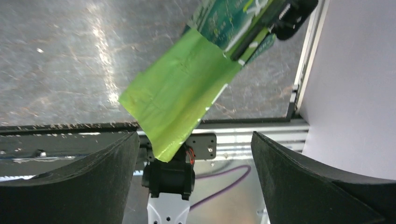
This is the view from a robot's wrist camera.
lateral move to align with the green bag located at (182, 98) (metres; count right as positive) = -0.013
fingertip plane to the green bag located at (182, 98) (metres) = 0.065
